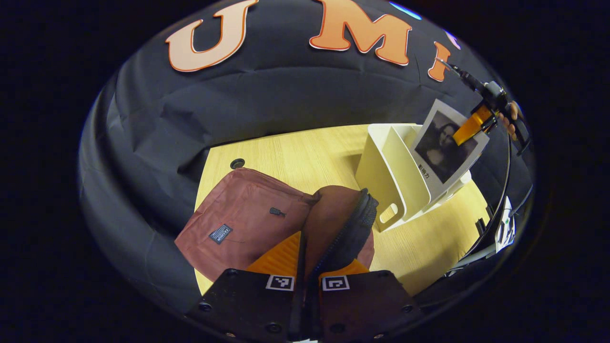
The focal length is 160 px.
<question>How far is the tabletop at x=305, y=153 from where the picture was taken?</question>
<answer>about 54.6 centimetres</answer>
<question>From the camera, how far is the rack at x=391, y=176?</question>
<answer>about 27.2 centimetres</answer>
<question>Compare the depth of the bag at x=248, y=224 and the spot at pixel x=328, y=237; which is closer to the camera?</question>
<answer>the spot at pixel x=328, y=237</answer>
<question>Could you figure out which of the spot at pixel x=238, y=77 and the spot at pixel x=223, y=113 is farther away?</question>
<answer>the spot at pixel x=223, y=113</answer>
<question>Judge whether the spot at pixel x=179, y=193 lies more than 100 centimetres away from the camera.</question>
<answer>nope</answer>
<question>What depth does the camera see the spot at pixel x=357, y=100 at?</question>
<answer>about 49.9 centimetres</answer>
<question>Is the spot at pixel x=351, y=71 out past 26 centimetres from the camera?</question>
<answer>yep</answer>
<question>What distance is the spot at pixel x=251, y=99 from the camera at?</question>
<answer>about 41.5 centimetres</answer>
